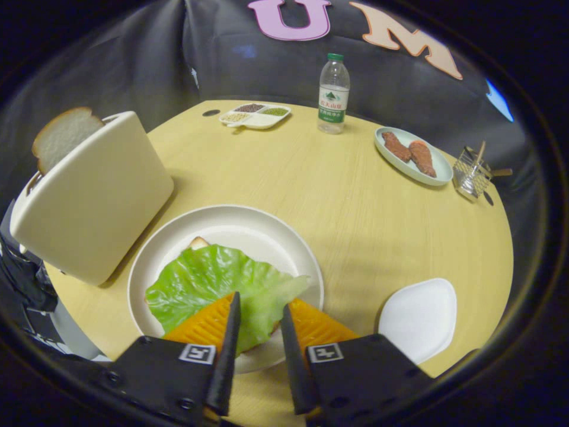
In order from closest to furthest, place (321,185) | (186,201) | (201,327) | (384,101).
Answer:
(201,327), (186,201), (321,185), (384,101)

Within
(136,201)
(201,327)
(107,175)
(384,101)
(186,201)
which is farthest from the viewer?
(384,101)

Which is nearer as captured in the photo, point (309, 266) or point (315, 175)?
point (309, 266)

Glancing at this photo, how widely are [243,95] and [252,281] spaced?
33.06 inches

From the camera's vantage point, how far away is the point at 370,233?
0.796 feet

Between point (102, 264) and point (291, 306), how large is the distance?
9.33 inches

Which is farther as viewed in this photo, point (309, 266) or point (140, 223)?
point (140, 223)

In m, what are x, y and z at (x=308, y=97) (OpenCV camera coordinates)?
(0.105, -0.509, 0.618)

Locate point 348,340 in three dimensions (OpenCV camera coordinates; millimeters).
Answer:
(32, 66, 68)

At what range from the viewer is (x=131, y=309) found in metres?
0.127

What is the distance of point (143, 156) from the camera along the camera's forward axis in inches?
7.31

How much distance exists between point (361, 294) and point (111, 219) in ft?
1.006

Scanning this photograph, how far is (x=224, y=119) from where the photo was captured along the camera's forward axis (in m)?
0.429

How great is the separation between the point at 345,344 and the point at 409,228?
254 mm

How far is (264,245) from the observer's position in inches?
8.33

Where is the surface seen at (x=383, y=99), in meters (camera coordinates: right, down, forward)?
(0.360, -0.455, 0.500)

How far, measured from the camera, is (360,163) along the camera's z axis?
352mm

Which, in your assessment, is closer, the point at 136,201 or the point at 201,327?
the point at 201,327

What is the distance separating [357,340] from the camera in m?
0.067

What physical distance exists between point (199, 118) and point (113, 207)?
455 millimetres

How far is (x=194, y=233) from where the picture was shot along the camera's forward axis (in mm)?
210

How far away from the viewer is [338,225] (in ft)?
0.815

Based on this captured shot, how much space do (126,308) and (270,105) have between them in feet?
2.076
